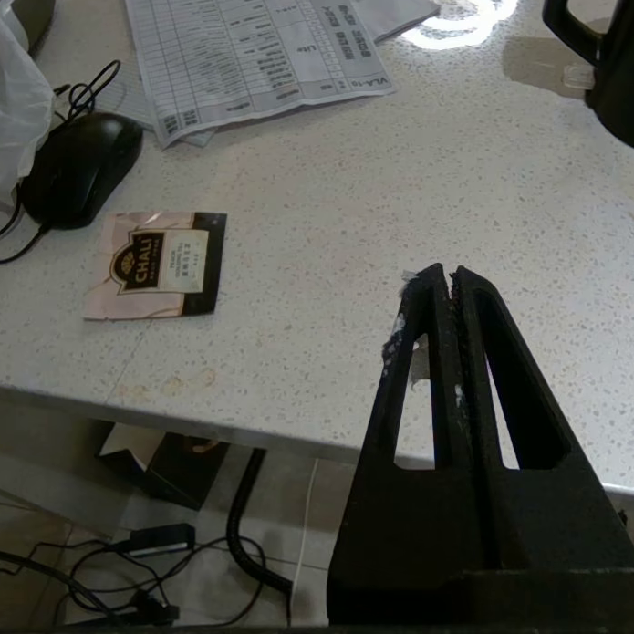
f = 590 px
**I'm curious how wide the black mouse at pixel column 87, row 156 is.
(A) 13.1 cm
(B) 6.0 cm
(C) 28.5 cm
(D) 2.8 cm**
(B)

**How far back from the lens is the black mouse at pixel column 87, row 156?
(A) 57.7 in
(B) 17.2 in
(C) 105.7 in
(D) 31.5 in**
(B)

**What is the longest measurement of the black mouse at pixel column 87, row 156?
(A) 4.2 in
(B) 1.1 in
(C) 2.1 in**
(A)

